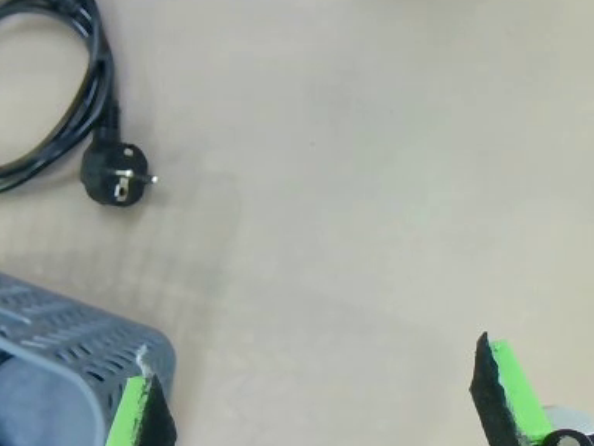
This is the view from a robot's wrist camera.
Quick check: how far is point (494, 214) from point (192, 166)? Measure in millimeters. 183mm
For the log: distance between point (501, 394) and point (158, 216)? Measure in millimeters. 263mm
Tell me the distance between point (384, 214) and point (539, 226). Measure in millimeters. 94mm
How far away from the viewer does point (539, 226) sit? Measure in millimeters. 314mm
